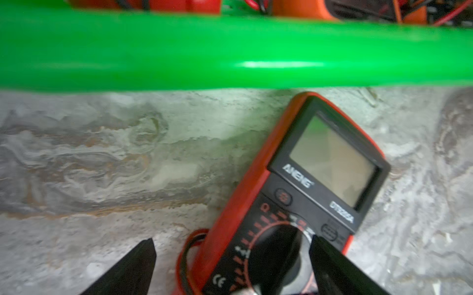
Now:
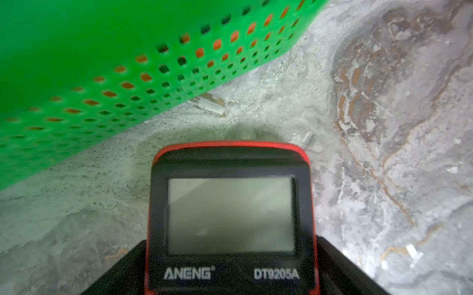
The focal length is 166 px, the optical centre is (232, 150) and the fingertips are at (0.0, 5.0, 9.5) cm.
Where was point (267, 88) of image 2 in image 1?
[404, 101]
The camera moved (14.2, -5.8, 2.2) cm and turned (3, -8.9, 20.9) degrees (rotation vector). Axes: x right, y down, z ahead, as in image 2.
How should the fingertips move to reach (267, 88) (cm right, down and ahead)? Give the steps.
Match in image 1: (404, 101)
Lens distortion: small
Without the rotation = (404, 101) rotated by (-3, 8.9, -20.9) degrees = (427, 30)
Shift in x = 427 − 267 = 160 px
Pixels from centre = 427 − 232 = 195 px
Depth = (focal length × move right − pixels from centre × move ahead) ÷ shift = (166 × 14.2 − 195 × 2.2) ÷ 160 = (2357.2 − 429) ÷ 160 = 1928.2 ÷ 160 = 12.1 cm
Right of the camera ≈ 2.6 cm
Down from the camera ≈ -4.2 cm
Offset = (right, down, depth) − fingertips = (2.6, -4.2, 12.1) − (0.0, 5.0, 9.5) = (2.6, -9.2, 2.6) cm
Would closing now pinch that exact spot? no
